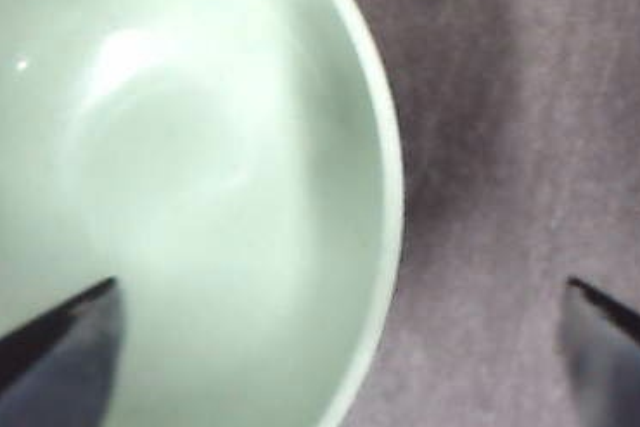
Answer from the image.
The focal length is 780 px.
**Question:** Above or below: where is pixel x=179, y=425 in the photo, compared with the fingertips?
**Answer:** below

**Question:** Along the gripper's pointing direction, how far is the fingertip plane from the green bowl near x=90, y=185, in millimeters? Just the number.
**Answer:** 75

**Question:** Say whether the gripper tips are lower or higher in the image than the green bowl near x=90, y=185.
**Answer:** lower

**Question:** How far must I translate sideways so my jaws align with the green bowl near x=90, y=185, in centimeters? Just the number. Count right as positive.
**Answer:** -6.7

